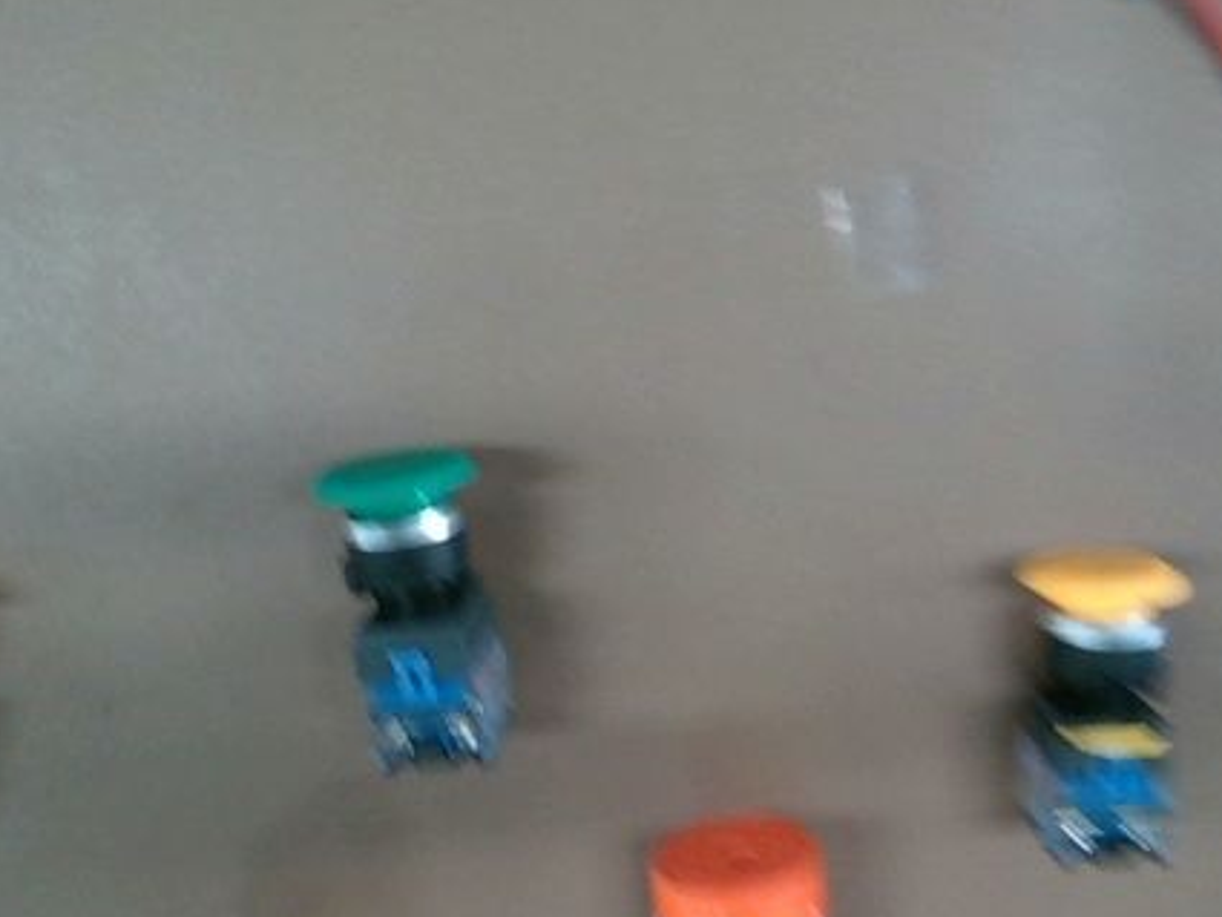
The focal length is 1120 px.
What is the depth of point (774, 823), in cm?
32.2
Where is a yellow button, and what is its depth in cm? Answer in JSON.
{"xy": [1102, 708], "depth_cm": 28.5}
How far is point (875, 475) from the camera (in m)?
0.300
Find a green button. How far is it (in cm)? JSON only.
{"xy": [415, 605], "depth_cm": 27.9}
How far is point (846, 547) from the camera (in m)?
0.305
